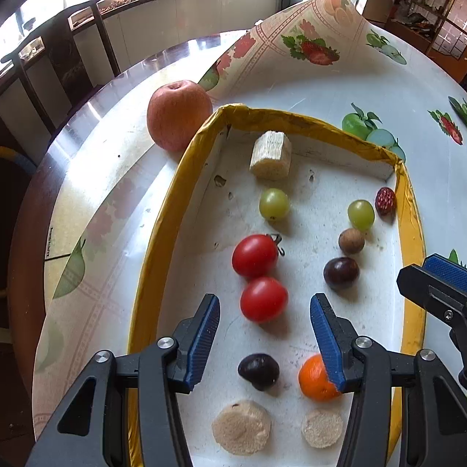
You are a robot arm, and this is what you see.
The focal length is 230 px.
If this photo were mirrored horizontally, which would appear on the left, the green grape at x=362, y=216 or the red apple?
The green grape.
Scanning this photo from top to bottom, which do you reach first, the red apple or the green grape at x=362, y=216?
The red apple.
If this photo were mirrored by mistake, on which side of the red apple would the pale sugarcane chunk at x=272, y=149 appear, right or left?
Left.
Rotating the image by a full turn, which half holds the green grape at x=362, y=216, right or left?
Right.
